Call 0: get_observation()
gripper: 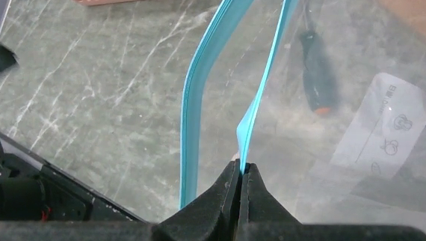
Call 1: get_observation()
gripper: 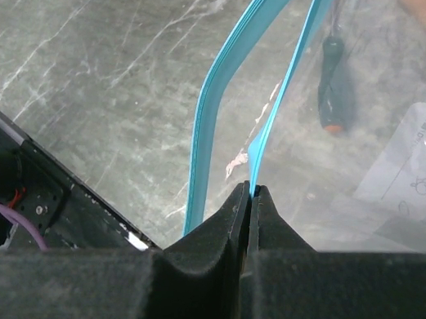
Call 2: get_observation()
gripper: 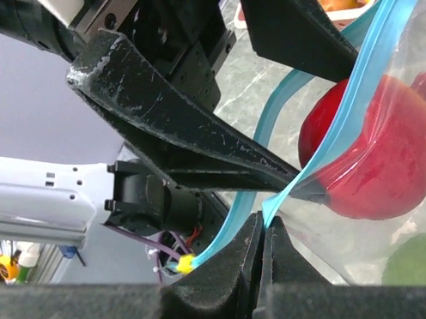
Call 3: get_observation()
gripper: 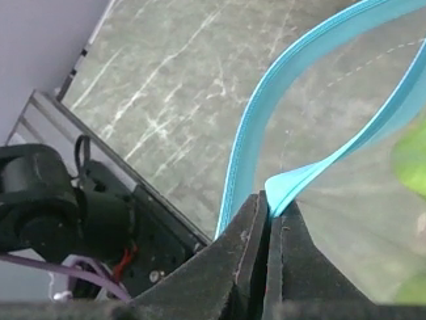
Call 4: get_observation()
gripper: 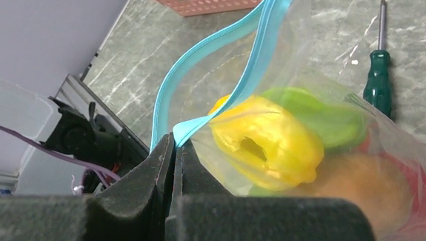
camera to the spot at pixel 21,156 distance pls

roughly 764 millimetres

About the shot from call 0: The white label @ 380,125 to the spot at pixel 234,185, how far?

roughly 243 millimetres

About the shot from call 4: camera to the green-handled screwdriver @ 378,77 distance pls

roughly 351 millimetres

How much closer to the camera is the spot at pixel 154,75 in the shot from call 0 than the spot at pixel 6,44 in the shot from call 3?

314 millimetres

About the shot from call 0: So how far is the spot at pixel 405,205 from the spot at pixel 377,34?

roughly 168 millimetres

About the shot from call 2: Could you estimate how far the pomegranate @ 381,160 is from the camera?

roughly 144 millimetres

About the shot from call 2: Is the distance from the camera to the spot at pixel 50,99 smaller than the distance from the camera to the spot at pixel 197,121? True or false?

false

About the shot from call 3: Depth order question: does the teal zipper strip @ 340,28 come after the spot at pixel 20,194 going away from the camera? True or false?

false

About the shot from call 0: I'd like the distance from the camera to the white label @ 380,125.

roughly 296 millimetres

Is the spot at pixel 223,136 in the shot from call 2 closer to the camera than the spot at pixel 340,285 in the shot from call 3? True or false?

false

